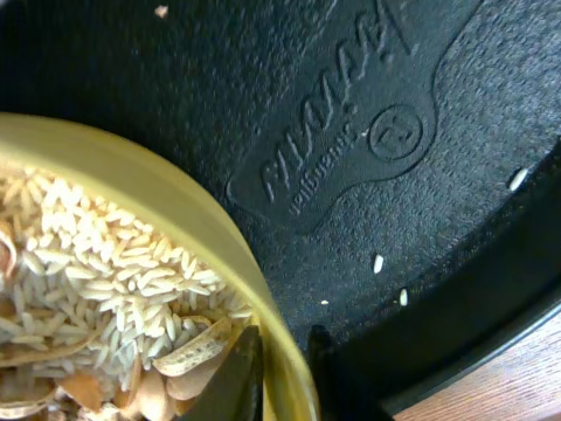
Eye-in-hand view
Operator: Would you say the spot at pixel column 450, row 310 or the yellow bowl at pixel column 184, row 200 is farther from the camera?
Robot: spot at pixel column 450, row 310
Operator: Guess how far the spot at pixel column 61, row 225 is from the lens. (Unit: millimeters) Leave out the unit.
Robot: 91
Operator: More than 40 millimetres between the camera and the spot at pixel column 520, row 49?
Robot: yes
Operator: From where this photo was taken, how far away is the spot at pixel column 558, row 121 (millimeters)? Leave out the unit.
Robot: 99
